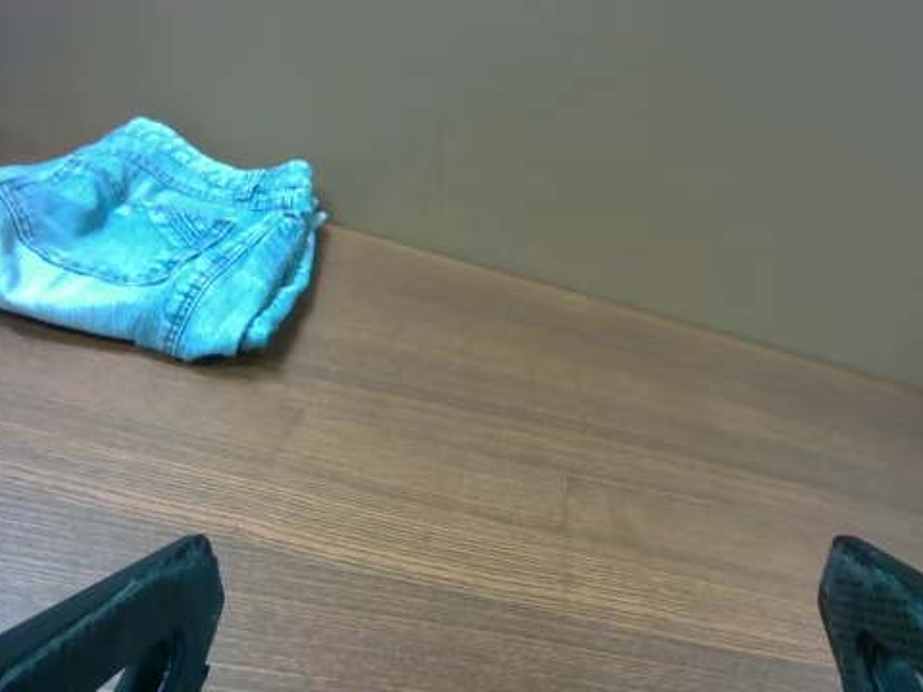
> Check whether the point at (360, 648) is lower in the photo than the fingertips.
yes
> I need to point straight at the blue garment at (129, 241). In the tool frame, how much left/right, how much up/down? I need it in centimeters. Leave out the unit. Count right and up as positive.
[-27.3, -4.9]
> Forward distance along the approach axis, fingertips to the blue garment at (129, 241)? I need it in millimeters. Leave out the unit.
342
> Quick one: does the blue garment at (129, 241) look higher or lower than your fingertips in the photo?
higher
